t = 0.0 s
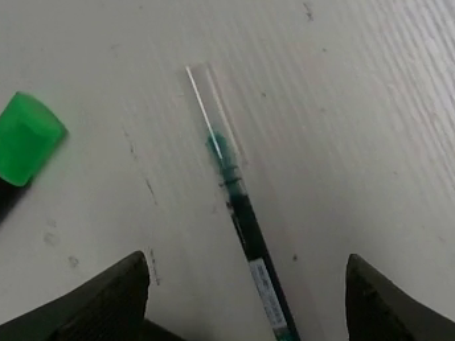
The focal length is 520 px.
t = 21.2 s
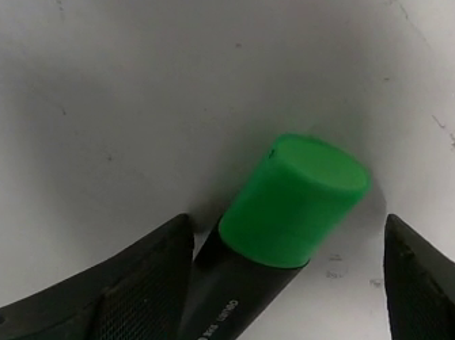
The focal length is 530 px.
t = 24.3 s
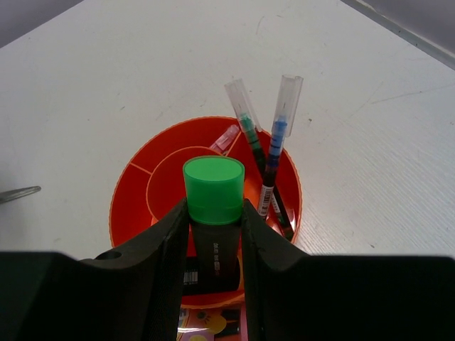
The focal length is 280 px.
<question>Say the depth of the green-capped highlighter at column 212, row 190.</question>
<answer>Roughly 0.116 meters.</answer>
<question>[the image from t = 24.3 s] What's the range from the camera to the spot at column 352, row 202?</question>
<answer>I'd estimate 0.277 meters.</answer>
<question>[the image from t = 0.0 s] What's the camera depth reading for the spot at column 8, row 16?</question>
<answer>Close to 0.243 meters.</answer>
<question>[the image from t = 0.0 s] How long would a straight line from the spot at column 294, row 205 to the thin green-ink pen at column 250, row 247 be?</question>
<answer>About 0.025 meters.</answer>
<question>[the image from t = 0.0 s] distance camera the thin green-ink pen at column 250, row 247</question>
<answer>It's about 0.212 meters away.</answer>
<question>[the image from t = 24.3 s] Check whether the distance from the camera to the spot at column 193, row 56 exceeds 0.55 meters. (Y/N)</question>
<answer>N</answer>
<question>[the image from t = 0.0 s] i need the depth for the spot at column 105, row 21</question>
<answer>Its depth is about 0.230 meters.</answer>
